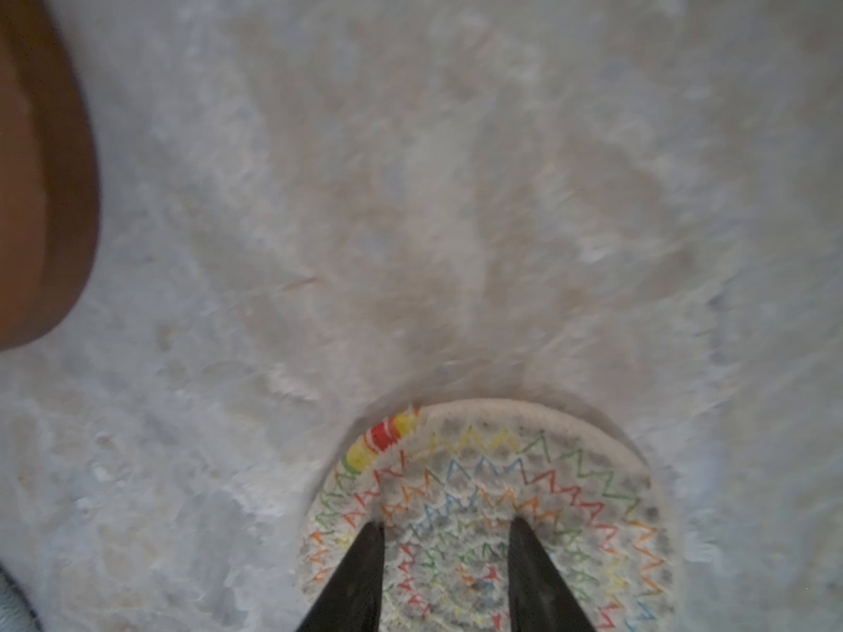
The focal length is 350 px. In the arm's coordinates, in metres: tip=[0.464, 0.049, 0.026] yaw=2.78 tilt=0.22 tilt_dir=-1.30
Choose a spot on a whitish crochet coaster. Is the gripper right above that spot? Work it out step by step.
Whitish crochet coaster: pixel (489, 481)
Going straight down, the gripper lands at: (435, 529)
Error right in the image: about 0.014 m
Error up in the image: about 0.016 m
Image right, in the arm's axes = (cos(yaw), sin(yaw)) = (cos(2.78), sin(2.78)) = (-0.935, 0.354)
Image up, in the arm's axes = (-sin(yaw), cos(yaw)) = (-0.354, -0.935)
Move = error right * image right + error up * image up = 0.014 * (-0.935, 0.354) + 0.016 * (-0.354, -0.935) = (-0.019, -0.010) m
Target = tip + move = (0.464, 0.049) + (-0.019, -0.010) = (0.445, 0.039) m
Length of the move = sqrt((-0.019)^2 + (-0.010)^2) = 0.021 m
Lined up (within 0.02 m)? 0.021 >= 0.02, so no
